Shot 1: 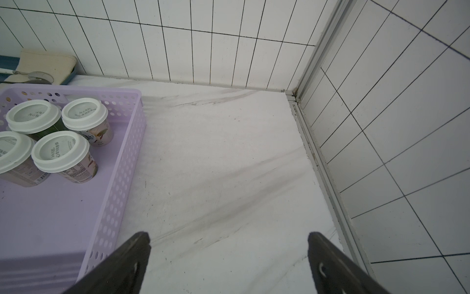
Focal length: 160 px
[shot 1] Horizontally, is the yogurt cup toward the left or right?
left
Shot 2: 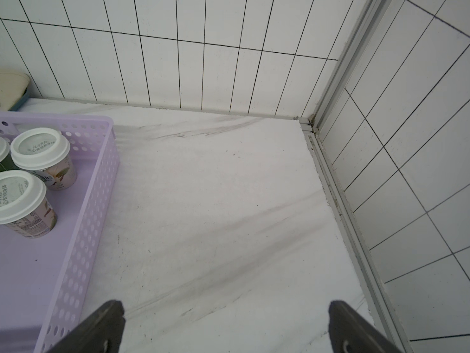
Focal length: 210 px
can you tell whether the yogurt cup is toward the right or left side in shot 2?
left
